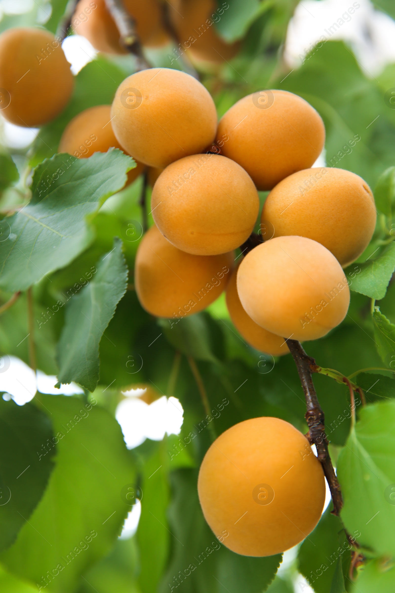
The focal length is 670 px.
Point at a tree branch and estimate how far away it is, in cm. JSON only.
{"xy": [316, 420], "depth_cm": 22.7}
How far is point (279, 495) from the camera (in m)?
0.22
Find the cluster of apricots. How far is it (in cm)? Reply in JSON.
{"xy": [259, 285], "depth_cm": 22.2}
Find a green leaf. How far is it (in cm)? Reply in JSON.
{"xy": [91, 319], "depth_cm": 26.5}
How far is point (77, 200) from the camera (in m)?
0.25
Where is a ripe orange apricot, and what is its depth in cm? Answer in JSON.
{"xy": [262, 487], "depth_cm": 22.2}
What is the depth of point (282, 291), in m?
0.22
